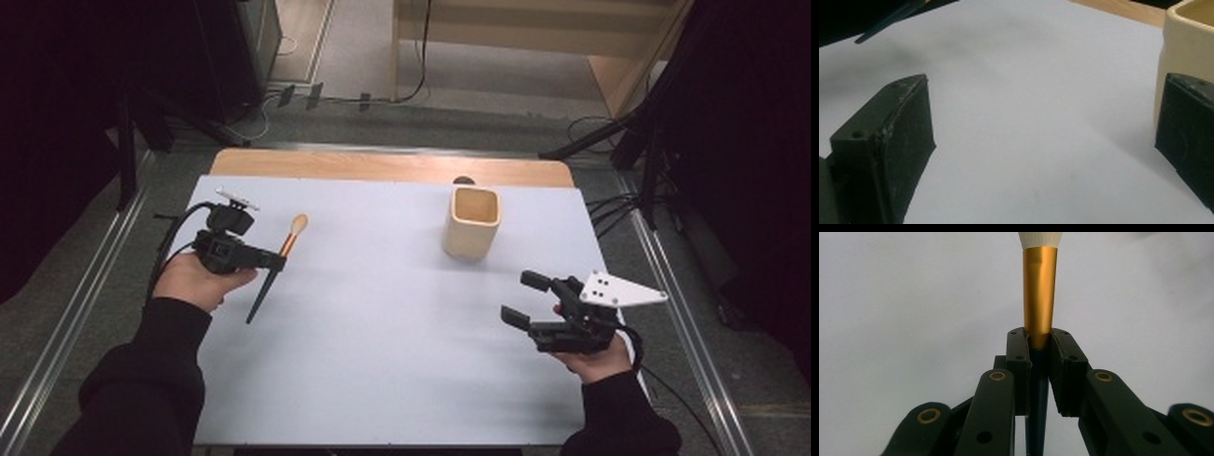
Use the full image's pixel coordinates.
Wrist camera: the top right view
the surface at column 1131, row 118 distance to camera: 30.9 cm
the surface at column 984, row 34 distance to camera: 50.9 cm
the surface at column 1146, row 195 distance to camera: 24.0 cm
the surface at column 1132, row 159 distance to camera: 26.9 cm
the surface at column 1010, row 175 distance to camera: 27.5 cm
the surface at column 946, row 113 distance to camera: 35.9 cm
